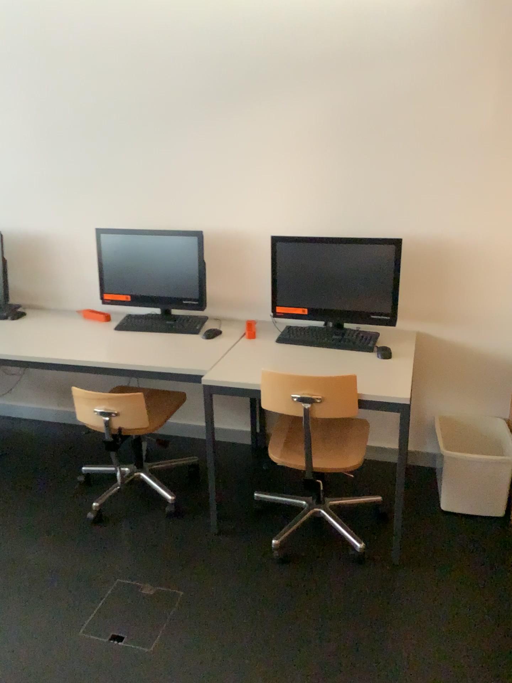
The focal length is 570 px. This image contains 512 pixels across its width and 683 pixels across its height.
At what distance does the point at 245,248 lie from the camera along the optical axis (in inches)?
114

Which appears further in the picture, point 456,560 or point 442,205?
point 442,205

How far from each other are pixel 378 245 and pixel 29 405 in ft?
7.78

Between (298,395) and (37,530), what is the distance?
136cm

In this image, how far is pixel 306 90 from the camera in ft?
8.46

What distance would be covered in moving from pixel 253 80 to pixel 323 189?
1.93 feet

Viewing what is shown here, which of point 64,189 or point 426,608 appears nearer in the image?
point 426,608

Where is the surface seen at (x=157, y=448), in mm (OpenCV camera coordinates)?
(-533, 624, 3121)

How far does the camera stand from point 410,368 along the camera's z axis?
2781 mm

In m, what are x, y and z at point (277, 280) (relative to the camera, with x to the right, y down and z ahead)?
(0.10, -0.25, 2.65)

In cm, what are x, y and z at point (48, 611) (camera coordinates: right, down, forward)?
(-75, 101, 207)

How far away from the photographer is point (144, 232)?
117 inches

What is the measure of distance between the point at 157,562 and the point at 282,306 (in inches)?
48.4

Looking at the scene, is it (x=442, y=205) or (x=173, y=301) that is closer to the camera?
(x=442, y=205)

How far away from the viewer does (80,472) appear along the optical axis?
2900 mm

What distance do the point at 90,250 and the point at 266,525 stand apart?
1734mm

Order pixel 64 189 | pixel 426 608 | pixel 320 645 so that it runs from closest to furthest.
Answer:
pixel 320 645 → pixel 426 608 → pixel 64 189

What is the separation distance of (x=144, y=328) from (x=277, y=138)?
3.73 ft

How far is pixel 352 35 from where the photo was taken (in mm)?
2459

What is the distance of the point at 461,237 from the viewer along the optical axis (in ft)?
8.46

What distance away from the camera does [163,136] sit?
9.28 ft

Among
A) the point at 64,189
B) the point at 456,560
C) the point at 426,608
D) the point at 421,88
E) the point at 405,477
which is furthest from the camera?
the point at 64,189

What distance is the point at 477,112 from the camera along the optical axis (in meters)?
2.40
